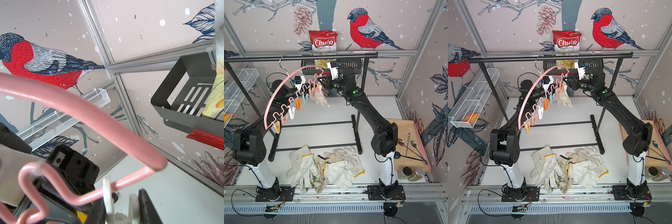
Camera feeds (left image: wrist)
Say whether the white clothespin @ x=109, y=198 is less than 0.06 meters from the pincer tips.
yes
